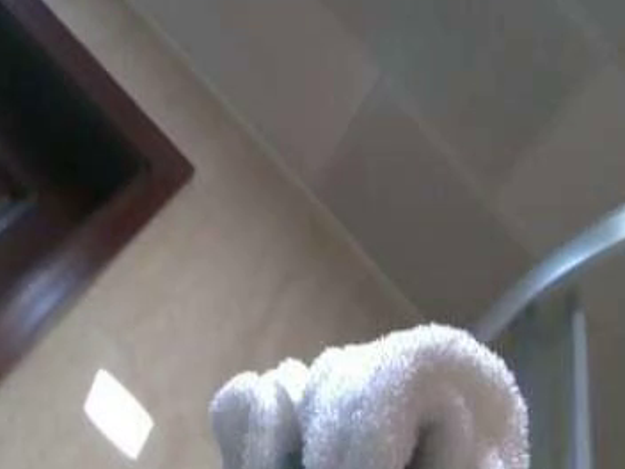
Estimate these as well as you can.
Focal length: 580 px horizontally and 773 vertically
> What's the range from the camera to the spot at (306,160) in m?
1.32
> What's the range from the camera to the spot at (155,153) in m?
1.14
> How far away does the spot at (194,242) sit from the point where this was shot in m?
1.09
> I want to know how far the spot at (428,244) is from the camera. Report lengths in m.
1.27
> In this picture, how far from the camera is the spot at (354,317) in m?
1.25
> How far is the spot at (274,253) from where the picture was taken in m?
1.21
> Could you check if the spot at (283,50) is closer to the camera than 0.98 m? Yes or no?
no
